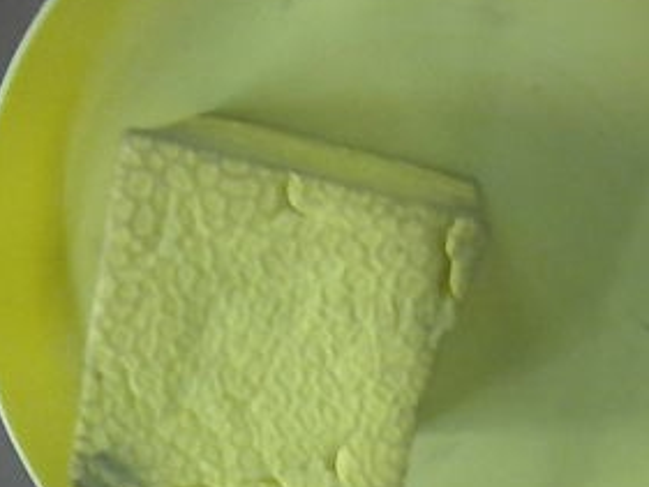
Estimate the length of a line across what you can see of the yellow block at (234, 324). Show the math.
Real span ~ 5.5 cm
Opposite edges: (94, 292), (431, 371)
Apparent span = sqrt((431 - 94)**2 + (371 - 292)**2) = 346 px
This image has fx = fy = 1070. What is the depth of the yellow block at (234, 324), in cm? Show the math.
Distance = focal length * real span / apparent span = 1070 * 5.5 / 346 = 17.0 cm
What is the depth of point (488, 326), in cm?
23.1
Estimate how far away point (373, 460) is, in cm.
17.5
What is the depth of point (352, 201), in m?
0.165
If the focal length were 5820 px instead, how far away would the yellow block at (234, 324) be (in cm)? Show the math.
Distance = focal length * real span / apparent span = 5820 * 5.5 / 346 = 92.5 cm
